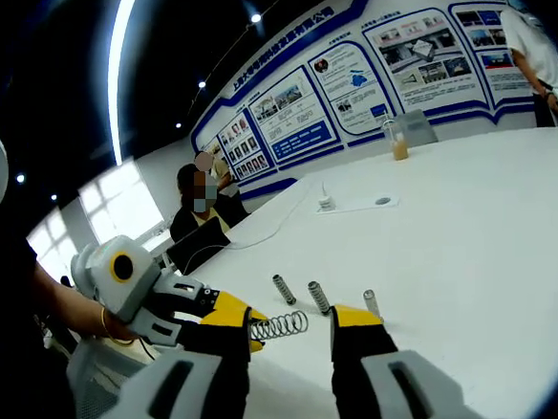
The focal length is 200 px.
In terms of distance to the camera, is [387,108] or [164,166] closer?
[387,108]

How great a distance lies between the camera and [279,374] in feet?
0.59

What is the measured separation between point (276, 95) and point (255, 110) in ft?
1.64

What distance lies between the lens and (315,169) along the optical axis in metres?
2.75

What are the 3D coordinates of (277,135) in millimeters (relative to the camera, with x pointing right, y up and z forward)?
(-31, 1086, 2811)

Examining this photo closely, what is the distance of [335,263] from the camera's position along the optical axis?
34.5 cm

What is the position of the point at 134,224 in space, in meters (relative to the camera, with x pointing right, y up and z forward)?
(-3.333, -0.321, 3.733)

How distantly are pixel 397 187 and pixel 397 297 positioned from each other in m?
0.38

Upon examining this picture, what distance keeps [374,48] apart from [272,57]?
133.6 centimetres

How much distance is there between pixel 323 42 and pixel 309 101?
796 millimetres

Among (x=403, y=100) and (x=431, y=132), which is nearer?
(x=431, y=132)

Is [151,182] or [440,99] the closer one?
[440,99]

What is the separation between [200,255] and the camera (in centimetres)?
68.4

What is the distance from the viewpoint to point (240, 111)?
9.867 feet

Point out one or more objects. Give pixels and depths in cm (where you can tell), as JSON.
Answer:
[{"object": "bare pin", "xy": [371, 303], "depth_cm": 17.5}, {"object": "spring", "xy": [278, 324]}]

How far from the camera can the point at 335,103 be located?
200.7 centimetres

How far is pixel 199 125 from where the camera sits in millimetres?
4011

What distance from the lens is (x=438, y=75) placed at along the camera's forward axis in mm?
1099
